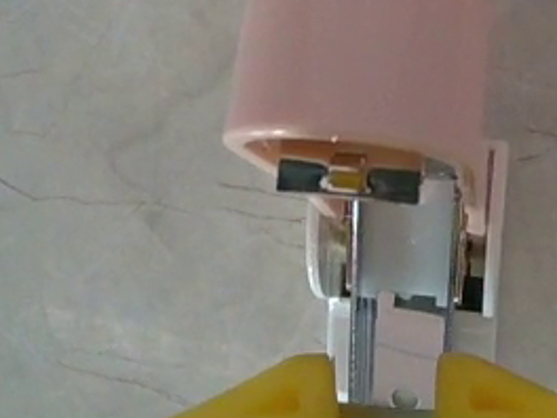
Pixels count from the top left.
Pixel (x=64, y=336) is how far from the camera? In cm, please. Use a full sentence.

From the lens, pixel (x=64, y=336) is about 16.4 cm away.

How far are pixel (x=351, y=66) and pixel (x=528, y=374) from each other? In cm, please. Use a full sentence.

Taking depth into account, pixel (x=351, y=66) and pixel (x=528, y=374) are 9.4 cm apart.

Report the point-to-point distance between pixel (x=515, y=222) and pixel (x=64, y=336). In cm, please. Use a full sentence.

Pixel (x=64, y=336) lies at a distance from pixel (x=515, y=222) of about 8.6 cm.

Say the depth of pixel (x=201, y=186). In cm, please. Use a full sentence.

The z-distance from the camera to pixel (x=201, y=186) is 14.8 cm.

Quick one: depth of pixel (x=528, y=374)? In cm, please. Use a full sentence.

Pixel (x=528, y=374) appears at a camera distance of 14.0 cm.

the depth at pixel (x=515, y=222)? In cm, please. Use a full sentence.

The distance from the camera to pixel (x=515, y=222) is 13.4 cm.

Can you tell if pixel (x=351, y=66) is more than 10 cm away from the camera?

no

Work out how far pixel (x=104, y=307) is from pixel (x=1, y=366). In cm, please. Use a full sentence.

distance from pixel (x=104, y=307) to pixel (x=1, y=366) is roughly 2.6 cm

